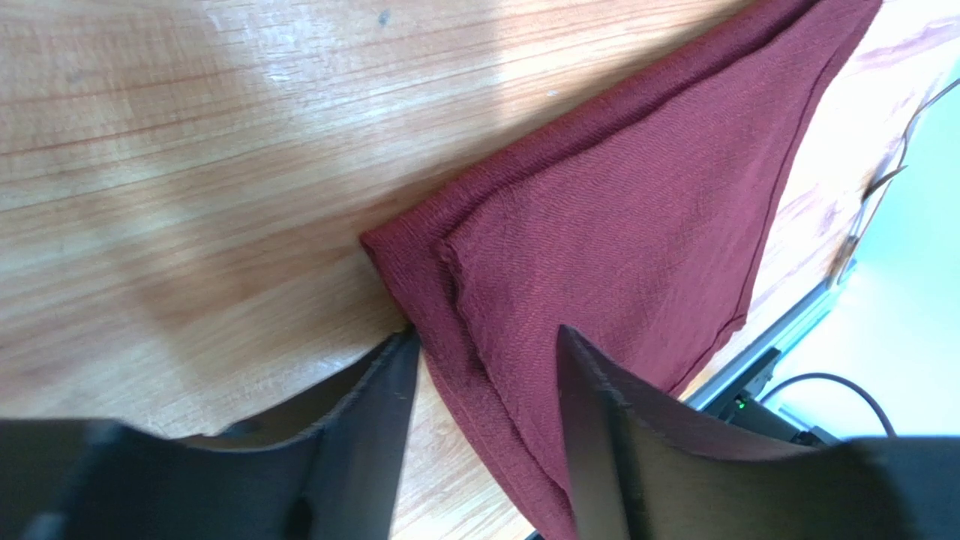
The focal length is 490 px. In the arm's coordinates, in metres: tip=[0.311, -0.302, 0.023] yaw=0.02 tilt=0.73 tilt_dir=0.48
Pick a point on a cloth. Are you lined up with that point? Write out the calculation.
Cloth: at (595, 233)
Where the gripper would land, going straight down: (470, 324)
Gap right in the image ≈ 0.057 m
Gap up in the image ≈ 0.014 m
Image right, in the arm's axes = (cos(yaw), sin(yaw)) = (cos(0.02), sin(0.02)) = (1.000, 0.020)
Image up, in the arm's axes = (-sin(yaw), cos(yaw)) = (-0.020, 1.000)
Move = gap right * image right + gap up * image up = 0.057 * (1.000, 0.020) + 0.014 * (-0.020, 1.000) = (0.057, 0.015) m
Target = tip + move = (0.311, -0.302) + (0.057, 0.015) = (0.368, -0.287) m
Distance to move = sqrt(0.057^2 + 0.015^2) = 0.059 m
Lined up (within 0.02 m)? 0.059 >= 0.02, so no
